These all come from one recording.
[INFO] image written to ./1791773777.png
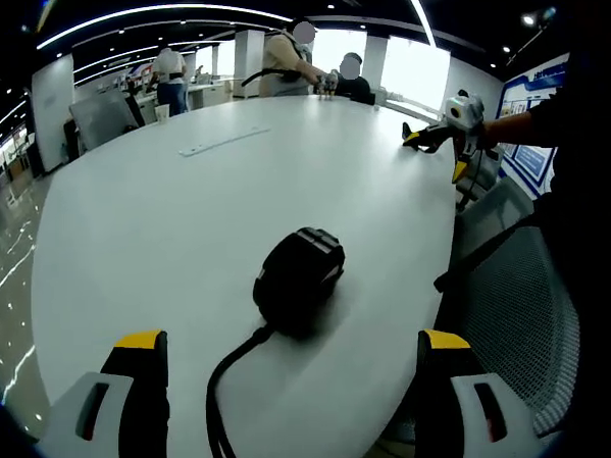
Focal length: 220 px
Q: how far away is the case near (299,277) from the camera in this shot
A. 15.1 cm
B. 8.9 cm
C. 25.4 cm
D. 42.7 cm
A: A.
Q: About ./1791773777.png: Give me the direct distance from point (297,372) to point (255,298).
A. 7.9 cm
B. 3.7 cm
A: A.
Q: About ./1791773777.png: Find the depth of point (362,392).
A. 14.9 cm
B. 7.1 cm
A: A.
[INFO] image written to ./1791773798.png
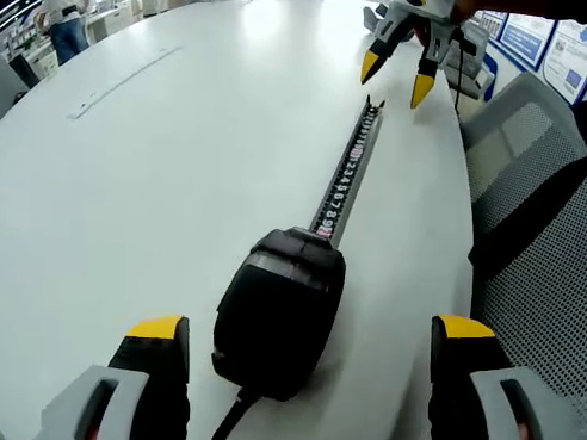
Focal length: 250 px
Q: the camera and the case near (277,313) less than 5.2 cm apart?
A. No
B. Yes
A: A.
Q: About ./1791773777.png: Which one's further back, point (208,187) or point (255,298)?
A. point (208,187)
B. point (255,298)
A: A.
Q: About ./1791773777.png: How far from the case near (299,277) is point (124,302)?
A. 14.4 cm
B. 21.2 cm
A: B.
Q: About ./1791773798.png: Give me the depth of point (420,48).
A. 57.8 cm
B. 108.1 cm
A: A.
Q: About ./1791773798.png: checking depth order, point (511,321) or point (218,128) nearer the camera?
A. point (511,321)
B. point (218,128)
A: A.
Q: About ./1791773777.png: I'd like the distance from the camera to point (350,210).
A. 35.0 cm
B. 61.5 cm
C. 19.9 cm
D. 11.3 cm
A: A.
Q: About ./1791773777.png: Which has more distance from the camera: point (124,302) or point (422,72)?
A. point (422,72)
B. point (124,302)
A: A.
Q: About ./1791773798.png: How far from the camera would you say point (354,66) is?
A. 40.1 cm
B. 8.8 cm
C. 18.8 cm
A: A.
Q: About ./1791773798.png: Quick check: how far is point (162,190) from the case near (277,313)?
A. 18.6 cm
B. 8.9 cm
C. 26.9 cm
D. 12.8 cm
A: A.
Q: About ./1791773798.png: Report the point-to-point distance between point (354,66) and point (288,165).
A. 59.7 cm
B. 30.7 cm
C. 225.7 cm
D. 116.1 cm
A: B.
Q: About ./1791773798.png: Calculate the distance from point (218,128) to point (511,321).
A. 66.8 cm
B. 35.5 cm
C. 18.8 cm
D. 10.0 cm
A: B.
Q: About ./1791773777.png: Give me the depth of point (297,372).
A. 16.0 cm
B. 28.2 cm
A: A.
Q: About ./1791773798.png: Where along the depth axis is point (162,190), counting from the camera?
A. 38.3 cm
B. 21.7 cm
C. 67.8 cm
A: B.
